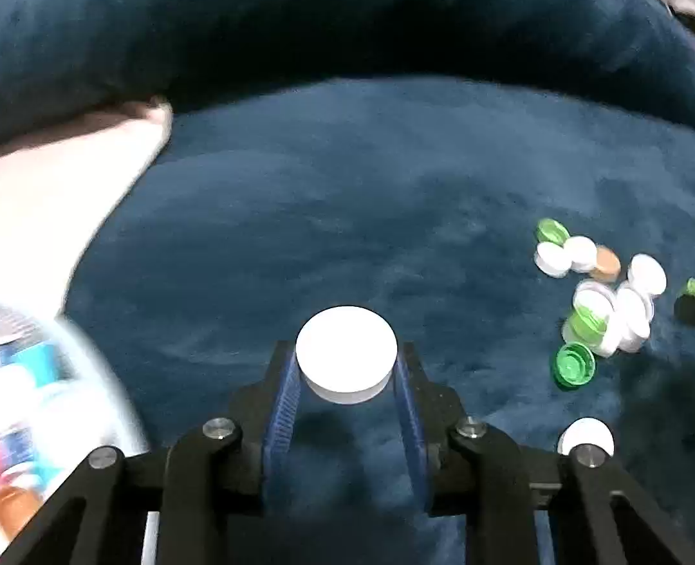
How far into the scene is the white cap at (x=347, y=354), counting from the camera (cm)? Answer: 11.9
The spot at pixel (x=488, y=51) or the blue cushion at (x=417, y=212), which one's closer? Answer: blue cushion at (x=417, y=212)
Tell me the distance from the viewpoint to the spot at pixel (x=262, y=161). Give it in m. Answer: 0.373
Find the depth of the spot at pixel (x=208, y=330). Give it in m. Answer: 0.246
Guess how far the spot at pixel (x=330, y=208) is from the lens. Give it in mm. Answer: 330
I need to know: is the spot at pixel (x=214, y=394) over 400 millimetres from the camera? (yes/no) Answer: No.
